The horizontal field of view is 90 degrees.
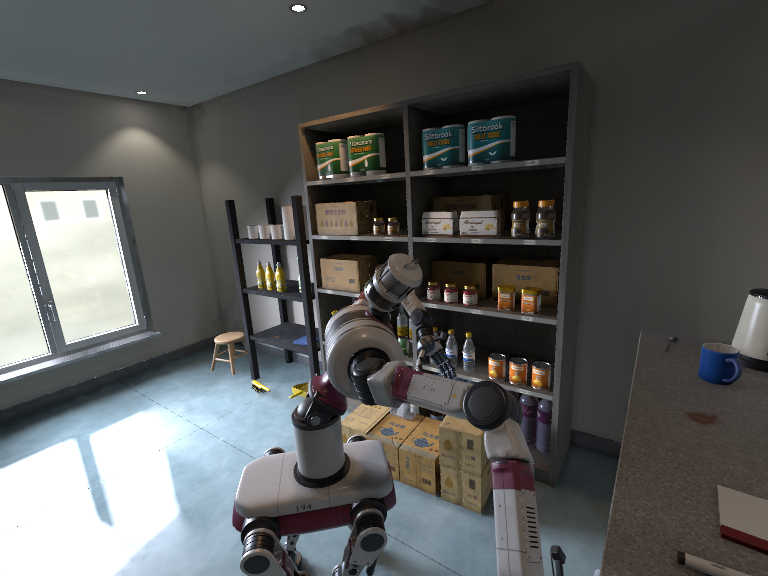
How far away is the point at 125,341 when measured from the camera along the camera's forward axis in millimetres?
3409

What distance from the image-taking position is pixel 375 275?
1152mm

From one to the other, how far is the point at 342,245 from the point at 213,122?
74.87 inches

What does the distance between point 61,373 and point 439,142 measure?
11.163 feet

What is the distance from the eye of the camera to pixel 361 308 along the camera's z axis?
1.300m

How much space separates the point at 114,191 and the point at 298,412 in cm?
315.3

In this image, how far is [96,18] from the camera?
189.3 cm

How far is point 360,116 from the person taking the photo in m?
2.116

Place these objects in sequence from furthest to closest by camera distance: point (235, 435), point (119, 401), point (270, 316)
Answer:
point (270, 316)
point (119, 401)
point (235, 435)

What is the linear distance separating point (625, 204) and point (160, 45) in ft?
8.890

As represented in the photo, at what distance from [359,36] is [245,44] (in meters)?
0.692

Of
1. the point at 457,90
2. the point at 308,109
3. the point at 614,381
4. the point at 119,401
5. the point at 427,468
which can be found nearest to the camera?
the point at 457,90

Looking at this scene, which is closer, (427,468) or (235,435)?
(427,468)

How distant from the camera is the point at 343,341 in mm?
1088

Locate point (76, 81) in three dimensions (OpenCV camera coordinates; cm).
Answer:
(-224.4, -150.7, 278.3)

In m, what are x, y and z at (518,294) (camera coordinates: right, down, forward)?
(0.695, 0.034, 1.970)

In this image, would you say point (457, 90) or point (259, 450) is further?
point (259, 450)

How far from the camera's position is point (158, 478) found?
2136mm

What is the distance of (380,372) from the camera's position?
3.143 feet

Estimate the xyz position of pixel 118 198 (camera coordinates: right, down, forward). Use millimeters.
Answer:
(-2315, -780, 3325)

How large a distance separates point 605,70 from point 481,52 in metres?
0.628

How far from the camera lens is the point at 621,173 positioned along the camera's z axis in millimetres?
1791
